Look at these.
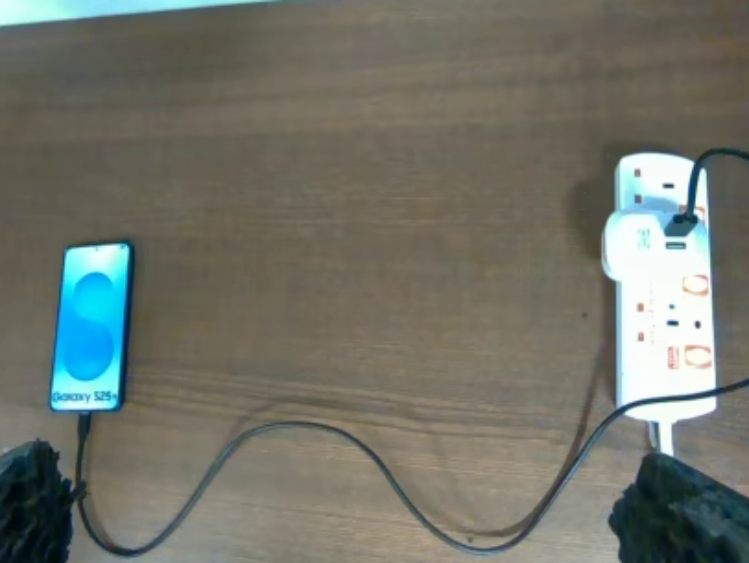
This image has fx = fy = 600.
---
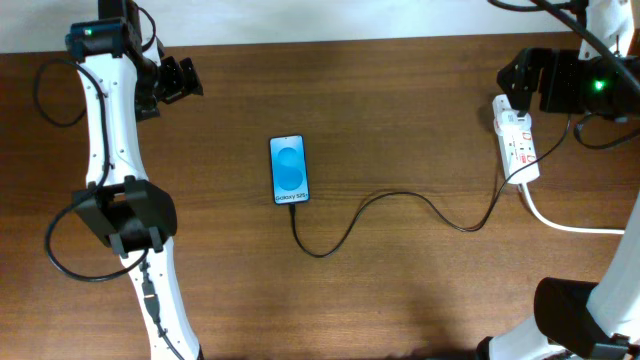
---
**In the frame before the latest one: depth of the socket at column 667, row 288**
approximately 45.1 centimeters

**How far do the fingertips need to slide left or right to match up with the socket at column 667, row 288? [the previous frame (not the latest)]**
right 23.7 centimeters

